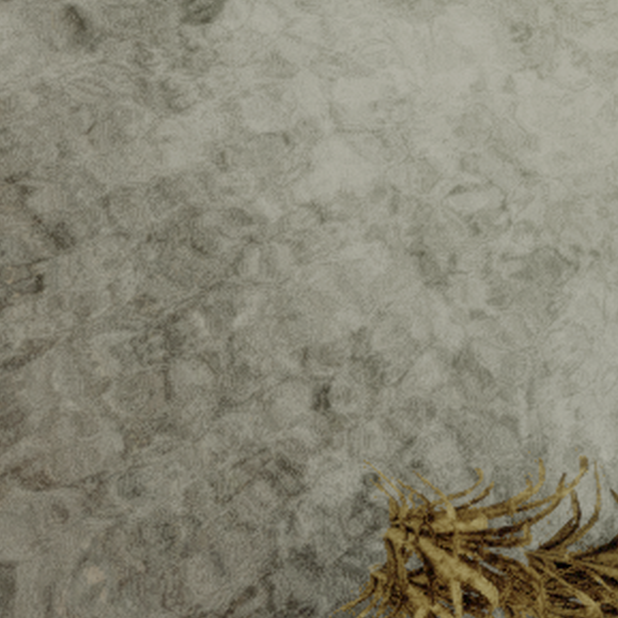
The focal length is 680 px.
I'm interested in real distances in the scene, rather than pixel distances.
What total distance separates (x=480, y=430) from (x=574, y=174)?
2269mm

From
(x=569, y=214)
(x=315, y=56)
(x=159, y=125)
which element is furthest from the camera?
(x=569, y=214)

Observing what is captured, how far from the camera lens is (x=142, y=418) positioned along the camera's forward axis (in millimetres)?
4178

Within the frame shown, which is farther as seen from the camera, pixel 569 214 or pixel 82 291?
pixel 569 214

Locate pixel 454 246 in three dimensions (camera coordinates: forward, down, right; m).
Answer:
(4.92, -0.46, 1.07)

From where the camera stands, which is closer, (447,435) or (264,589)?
(264,589)

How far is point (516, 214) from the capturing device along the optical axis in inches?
201

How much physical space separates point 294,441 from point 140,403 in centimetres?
91

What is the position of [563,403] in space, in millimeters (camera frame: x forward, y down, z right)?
(4926, 663, 1850)

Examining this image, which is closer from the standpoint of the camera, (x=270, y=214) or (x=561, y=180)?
(x=270, y=214)

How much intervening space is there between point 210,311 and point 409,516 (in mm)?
1670

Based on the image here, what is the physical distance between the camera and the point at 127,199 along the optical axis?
4.34 metres

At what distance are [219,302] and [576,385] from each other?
264cm

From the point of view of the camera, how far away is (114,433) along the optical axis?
413 cm

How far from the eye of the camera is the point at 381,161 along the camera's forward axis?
192 inches

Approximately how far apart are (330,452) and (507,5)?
13.1 feet

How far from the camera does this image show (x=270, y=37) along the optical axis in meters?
4.79

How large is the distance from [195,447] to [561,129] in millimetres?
3732

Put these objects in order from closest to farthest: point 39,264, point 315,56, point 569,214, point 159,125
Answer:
point 39,264 < point 159,125 < point 315,56 < point 569,214

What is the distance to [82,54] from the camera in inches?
174

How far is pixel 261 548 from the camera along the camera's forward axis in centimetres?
424

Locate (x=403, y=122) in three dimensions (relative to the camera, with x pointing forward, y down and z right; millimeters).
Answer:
(4980, -1412, 712)

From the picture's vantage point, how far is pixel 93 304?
4.20 m
